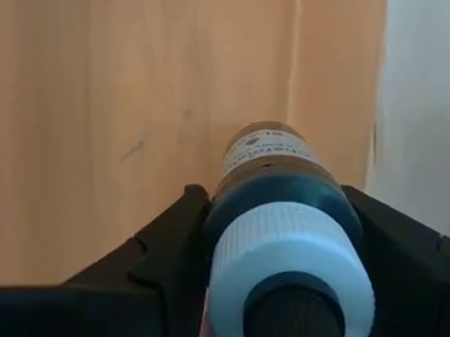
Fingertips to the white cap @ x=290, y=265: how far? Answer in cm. 4.3 cm
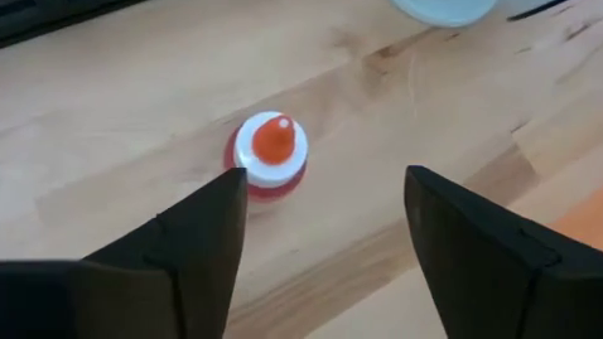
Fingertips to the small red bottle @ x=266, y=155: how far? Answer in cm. 4.8 cm
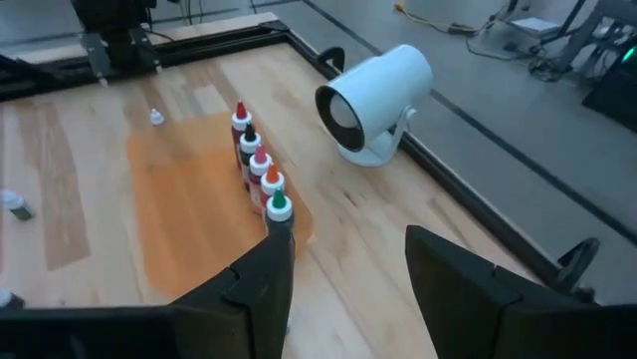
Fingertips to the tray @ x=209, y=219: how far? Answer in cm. 37.6 cm
